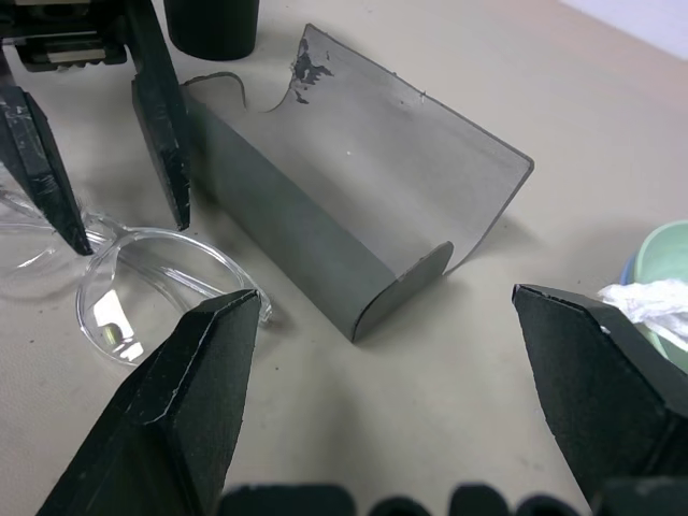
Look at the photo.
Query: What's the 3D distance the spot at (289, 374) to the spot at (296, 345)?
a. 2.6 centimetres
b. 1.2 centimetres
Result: b
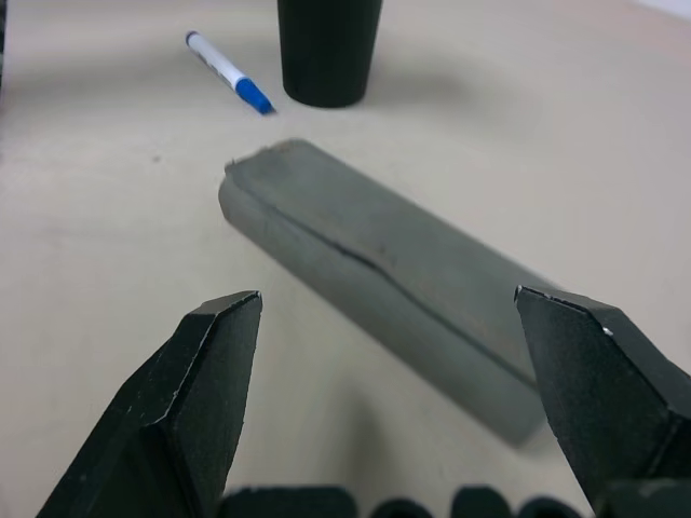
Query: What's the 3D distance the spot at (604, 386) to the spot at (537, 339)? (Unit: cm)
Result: 2.4 centimetres
